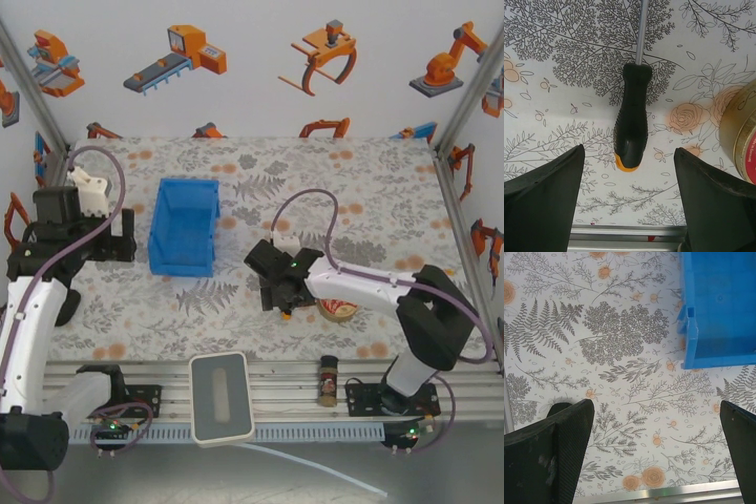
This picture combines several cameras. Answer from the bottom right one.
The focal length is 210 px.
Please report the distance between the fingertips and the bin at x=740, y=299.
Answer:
Roughly 286mm
